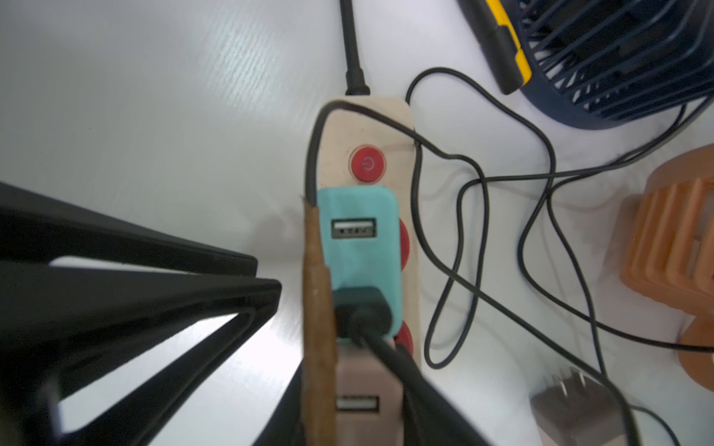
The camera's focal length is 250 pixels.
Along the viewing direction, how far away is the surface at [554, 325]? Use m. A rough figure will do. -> 0.16 meters
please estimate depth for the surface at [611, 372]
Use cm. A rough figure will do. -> 16 centimeters
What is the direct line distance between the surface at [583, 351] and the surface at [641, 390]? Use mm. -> 53 millimeters
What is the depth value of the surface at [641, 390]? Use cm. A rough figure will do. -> 17 centimeters
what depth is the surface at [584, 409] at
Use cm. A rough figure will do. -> 14 centimeters
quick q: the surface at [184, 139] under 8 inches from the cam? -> Yep
